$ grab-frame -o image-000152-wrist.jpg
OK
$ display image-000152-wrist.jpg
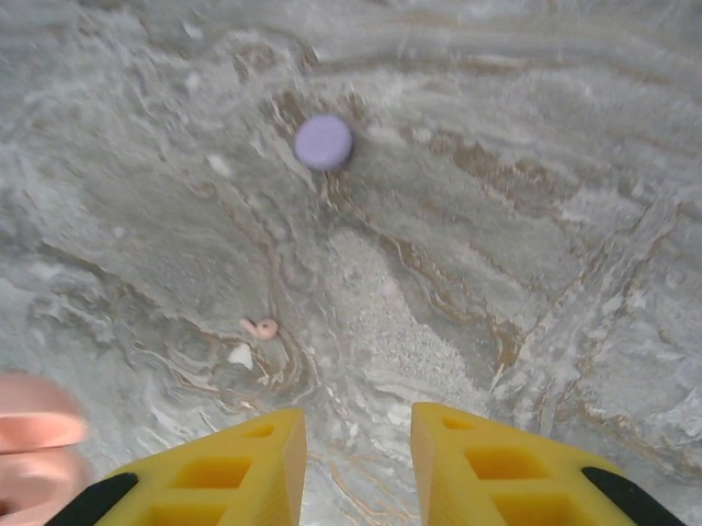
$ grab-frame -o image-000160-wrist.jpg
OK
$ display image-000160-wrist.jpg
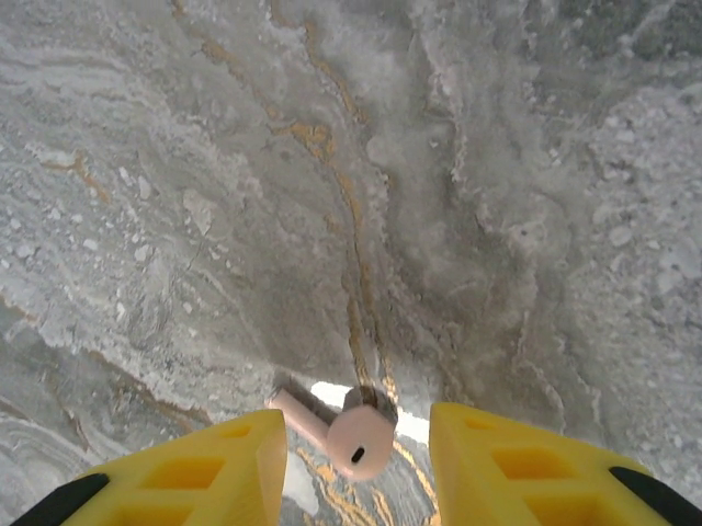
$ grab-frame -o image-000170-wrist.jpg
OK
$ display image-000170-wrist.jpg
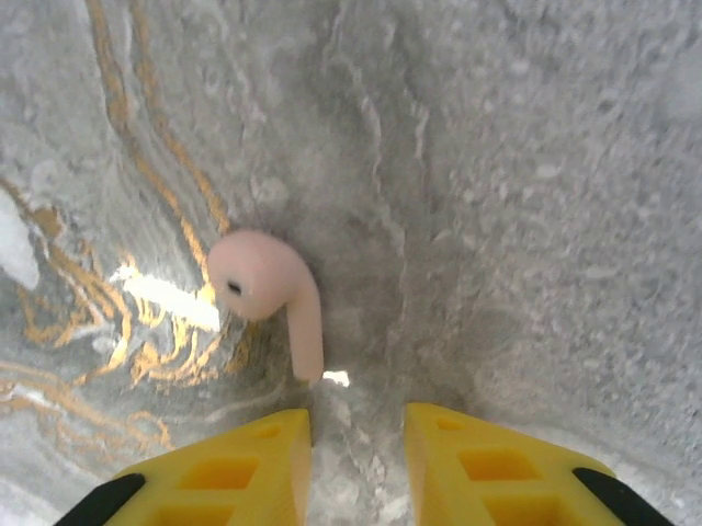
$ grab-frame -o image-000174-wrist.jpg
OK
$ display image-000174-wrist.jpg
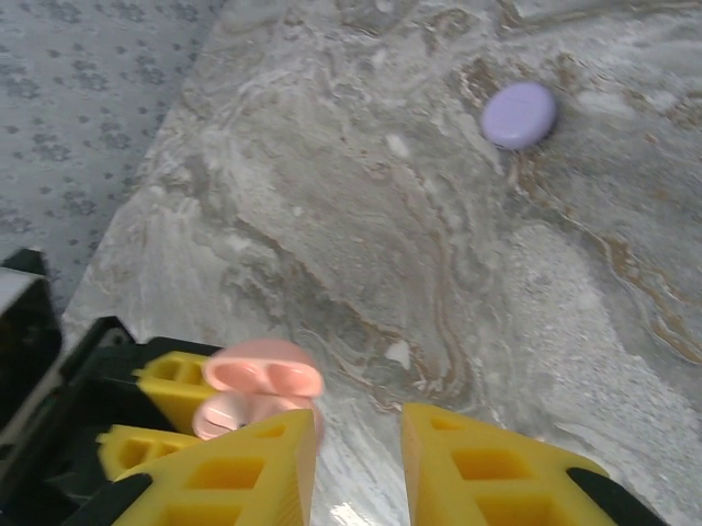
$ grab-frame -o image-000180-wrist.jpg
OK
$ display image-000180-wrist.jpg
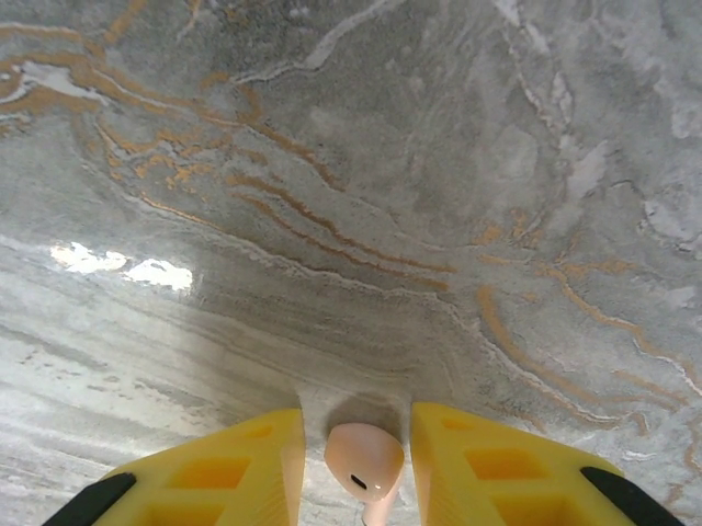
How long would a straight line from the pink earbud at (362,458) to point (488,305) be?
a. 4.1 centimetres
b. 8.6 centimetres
a.

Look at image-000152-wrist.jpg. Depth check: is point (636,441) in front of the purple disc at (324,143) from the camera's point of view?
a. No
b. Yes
b.

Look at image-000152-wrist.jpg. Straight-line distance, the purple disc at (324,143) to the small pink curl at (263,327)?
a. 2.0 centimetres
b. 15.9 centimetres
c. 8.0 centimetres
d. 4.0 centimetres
b.

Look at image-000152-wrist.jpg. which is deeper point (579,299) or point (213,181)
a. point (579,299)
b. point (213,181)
b.

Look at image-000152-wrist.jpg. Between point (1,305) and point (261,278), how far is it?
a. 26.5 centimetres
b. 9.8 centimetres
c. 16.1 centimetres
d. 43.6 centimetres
a.

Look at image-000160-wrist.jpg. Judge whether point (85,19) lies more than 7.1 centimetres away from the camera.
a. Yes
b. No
a.

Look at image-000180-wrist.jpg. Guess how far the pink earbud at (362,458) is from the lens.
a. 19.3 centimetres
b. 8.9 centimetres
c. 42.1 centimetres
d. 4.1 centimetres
b.

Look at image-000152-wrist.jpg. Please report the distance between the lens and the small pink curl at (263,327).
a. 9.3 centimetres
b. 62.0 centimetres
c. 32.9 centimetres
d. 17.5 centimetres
c.

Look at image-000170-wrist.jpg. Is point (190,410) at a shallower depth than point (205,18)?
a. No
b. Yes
a.

